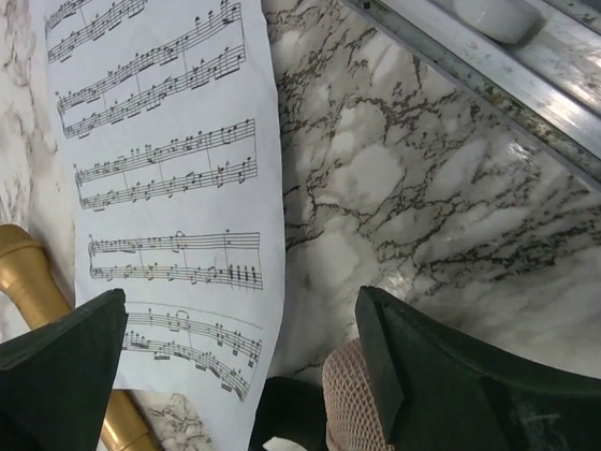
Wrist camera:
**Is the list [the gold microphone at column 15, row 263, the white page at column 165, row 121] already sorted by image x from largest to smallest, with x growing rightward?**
no

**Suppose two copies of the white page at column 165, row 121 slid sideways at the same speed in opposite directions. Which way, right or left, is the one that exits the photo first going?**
left

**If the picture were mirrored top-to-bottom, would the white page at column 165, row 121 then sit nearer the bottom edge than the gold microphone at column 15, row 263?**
yes

